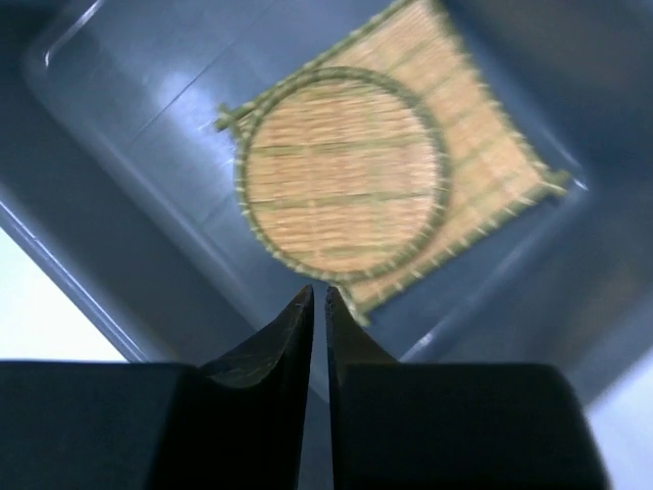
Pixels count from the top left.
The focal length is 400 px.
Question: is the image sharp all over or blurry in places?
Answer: It's soft overall, with the right side noticeably blurry.

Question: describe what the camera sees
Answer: Dark gripper jaws are over a dark bin holding a round woven piece that overlaps a square woven one.

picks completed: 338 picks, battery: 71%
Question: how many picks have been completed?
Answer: 338 picks

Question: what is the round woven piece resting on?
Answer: the square woven mat

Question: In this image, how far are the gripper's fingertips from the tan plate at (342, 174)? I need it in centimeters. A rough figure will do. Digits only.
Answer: 23

